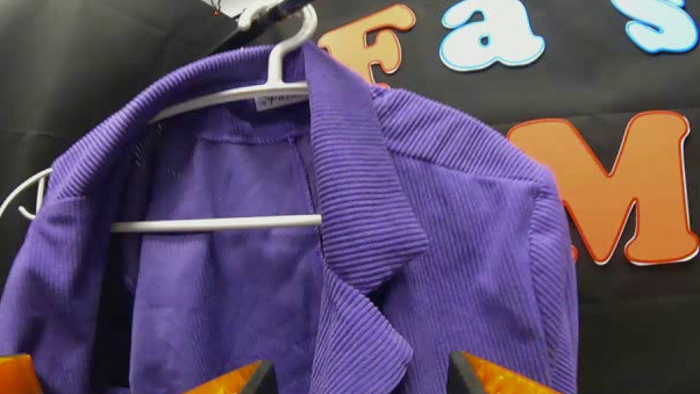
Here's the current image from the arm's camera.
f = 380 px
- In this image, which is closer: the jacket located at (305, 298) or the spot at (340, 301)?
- the spot at (340, 301)
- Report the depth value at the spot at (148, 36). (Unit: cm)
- about 71.0 cm
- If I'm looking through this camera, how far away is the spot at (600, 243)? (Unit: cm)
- about 56.3 cm
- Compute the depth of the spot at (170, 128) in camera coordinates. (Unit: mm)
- about 235 mm
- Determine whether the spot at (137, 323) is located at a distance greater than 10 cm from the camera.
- yes
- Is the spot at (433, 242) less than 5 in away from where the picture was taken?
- no
